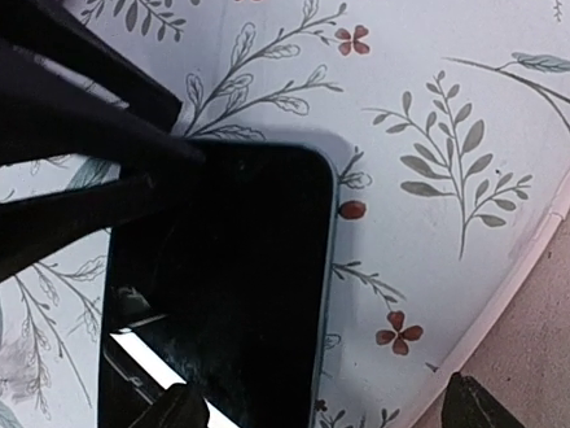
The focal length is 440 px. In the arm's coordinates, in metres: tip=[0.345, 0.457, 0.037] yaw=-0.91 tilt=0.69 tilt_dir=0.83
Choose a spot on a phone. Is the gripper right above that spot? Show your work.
Phone: pixel (228, 270)
Spot straight below the gripper: (334, 379)
Error right in the image ≈ -0.030 m
Error up in the image ≈ 0.033 m
Image right, in the arm's axes = (cos(yaw), sin(yaw)) = (cos(-0.91), sin(-0.91)) = (0.614, -0.790)
Image up, in the arm's axes = (-sin(yaw), cos(yaw)) = (0.790, 0.614)
Move = error right · image right + error up · image up = -0.030 · (0.614, -0.790) + 0.033 · (0.790, 0.614) = (0.008, 0.044) m
New position = tip + move = (0.345, 0.457) + (0.008, 0.044) = (0.353, 0.501) m
Distance to move = √(0.008² + 0.044²) = 0.045 m
Lined up (within 0.02 m)? 0.045 ≥ 0.02, so no
